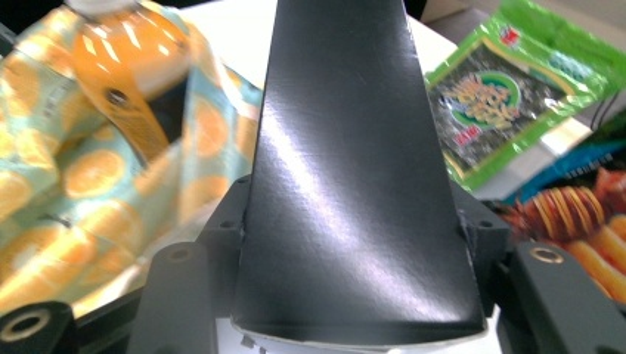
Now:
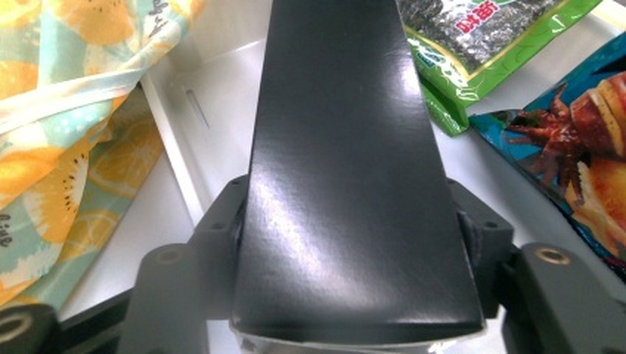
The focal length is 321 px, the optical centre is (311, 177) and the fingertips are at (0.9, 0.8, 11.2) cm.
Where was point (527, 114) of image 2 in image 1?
[502, 206]
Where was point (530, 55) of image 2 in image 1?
[502, 164]
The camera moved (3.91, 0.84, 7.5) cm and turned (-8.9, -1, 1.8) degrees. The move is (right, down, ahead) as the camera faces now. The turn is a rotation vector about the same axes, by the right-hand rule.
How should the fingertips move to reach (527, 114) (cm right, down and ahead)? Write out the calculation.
Same point in image 1: (502, 206)
Lens distortion: small
Corrected for the turn = (502, 206) rotated by (8.9, 1, -1.8) degrees = (510, 150)
Parallax in y = 150 − 114 = 36 px
Pixels from centre = 150 − 177 = -27 px
Depth = (focal length × move down − pixels from centre × move ahead) / parallax = (321 × 0.84 − (-27) × 7.5) / 36 = (269.64 − (-202.5)) / 36 = 472.14 / 36 = 13.1 cm
Right of the camera = (x − centre x) × depth / focal length = (527 − 311) × 13.1 / 321 = 8.8 cm
Down from the camera = (y − centre y) × depth / focal length = (114 − 177) × 13.1 / 321 = -2.6 cm
Offset = (right, down, depth) − fingertips = (8.8, -2.6, 13.1) − (0.9, 0.8, 11.2) = (7.9, -3.4, 1.9) cm
Is that point where the fingertips would close? no
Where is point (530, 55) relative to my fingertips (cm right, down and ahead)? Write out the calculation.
Same point in image 1: (502, 164)
Lens distortion: small
Corrected for the turn = (502, 164) rotated by (8.9, 1, -1.8) degrees = (512, 107)
Parallax in y = 107 − 55 = 52 px
Pixels from centre = 107 − 177 = -70 px
Depth = (focal length × move down − pixels from centre × move ahead) / parallax = (321 × 0.84 − (-70) × 7.5) / 52 = (269.64 − (-525)) / 52 = 794.64 / 52 = 15.3 cm
Right of the camera ≈ 10.6 cm
Down from the camera ≈ -5.9 cm
Offset = (right, down, depth) − fingertips = (10.6, -5.9, 15.3) − (0.9, 0.8, 11.2) = (9.7, -6.7, 4.1) cm
Is that point where the fingertips would close? no
